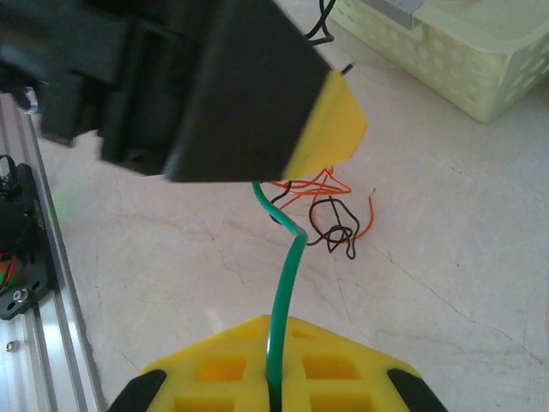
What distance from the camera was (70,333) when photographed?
0.313 m

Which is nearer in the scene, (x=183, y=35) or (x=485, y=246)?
(x=183, y=35)

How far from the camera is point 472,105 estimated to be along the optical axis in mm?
235

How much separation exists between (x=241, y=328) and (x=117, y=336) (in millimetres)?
261

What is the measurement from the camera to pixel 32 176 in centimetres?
42.9

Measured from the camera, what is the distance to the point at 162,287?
296mm

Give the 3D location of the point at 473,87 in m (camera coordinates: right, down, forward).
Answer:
(0.134, -0.079, 0.219)

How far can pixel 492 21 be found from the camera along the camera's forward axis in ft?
0.877

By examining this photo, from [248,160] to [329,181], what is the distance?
0.186 meters

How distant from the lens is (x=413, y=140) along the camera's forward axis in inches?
10.22

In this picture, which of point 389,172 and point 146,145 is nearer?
point 146,145

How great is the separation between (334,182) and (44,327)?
0.313 metres

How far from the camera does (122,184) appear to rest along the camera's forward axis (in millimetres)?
364

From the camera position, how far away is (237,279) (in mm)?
272

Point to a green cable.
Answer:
(286, 275)

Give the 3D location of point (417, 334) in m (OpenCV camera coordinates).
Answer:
(0.093, 0.081, 0.212)

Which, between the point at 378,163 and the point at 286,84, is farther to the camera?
the point at 378,163

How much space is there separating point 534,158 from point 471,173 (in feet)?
0.127
